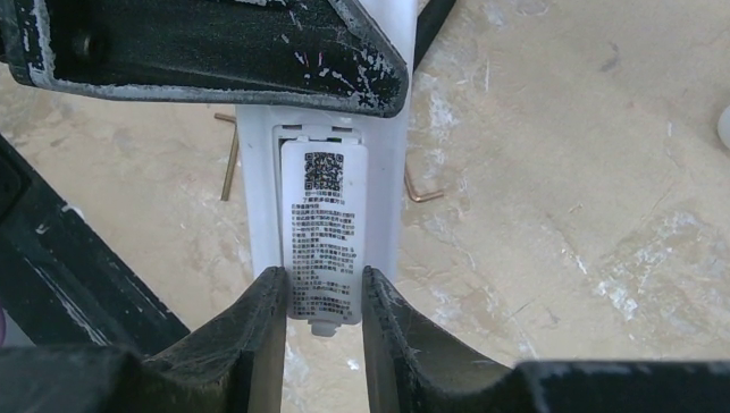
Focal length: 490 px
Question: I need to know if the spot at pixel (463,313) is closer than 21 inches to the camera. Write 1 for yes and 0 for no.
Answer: 1

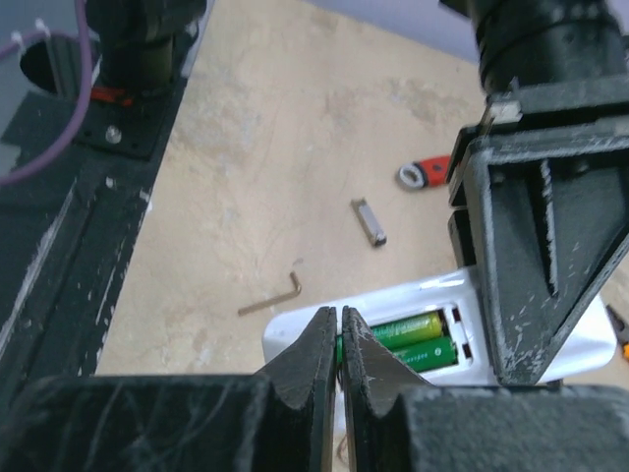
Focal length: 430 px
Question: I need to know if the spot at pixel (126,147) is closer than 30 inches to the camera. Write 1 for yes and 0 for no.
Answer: 1

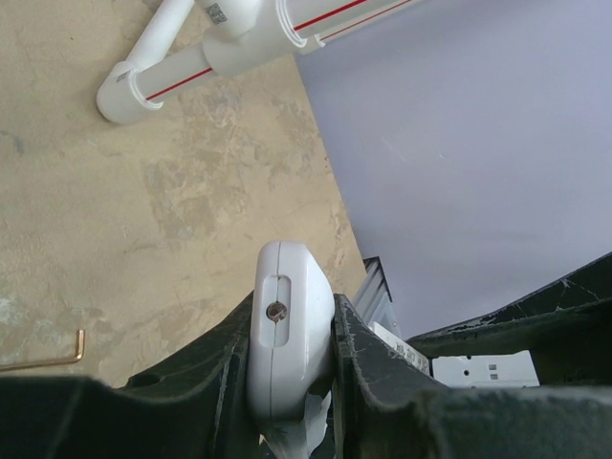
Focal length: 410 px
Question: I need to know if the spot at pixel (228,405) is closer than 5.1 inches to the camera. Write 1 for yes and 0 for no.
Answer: 1

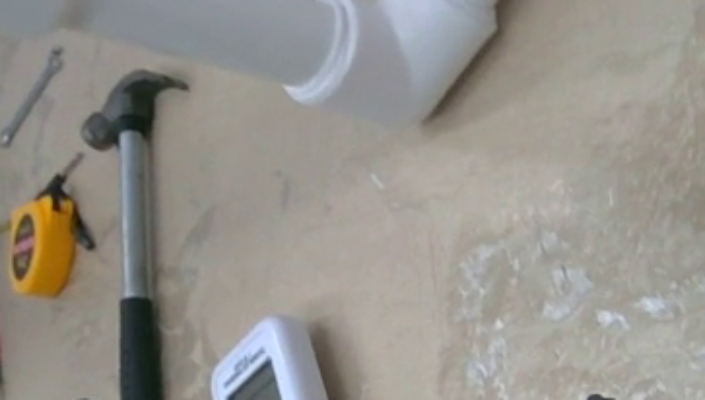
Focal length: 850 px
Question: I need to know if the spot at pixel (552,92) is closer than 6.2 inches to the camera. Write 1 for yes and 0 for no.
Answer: 0

